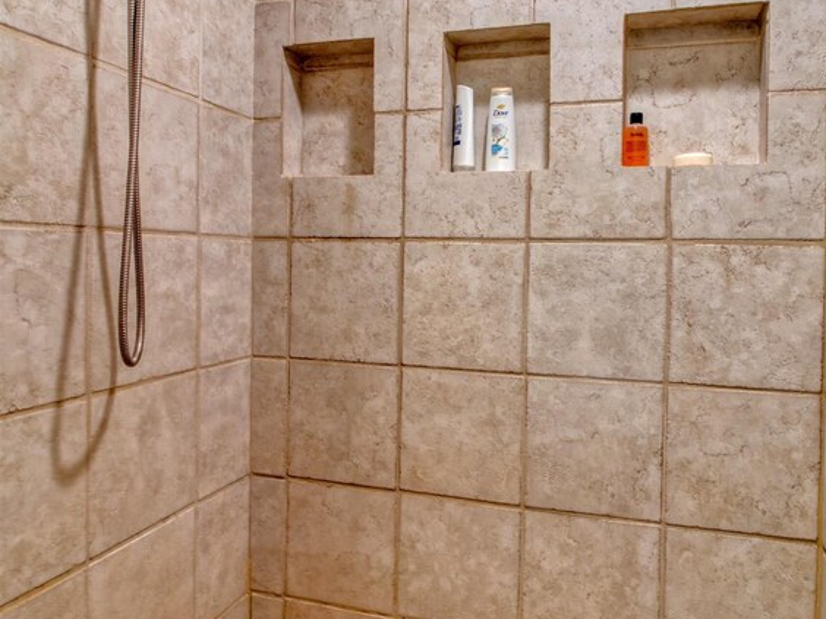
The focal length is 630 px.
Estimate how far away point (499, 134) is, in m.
1.274
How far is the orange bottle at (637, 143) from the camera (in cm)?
119.6
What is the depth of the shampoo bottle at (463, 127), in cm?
129.2
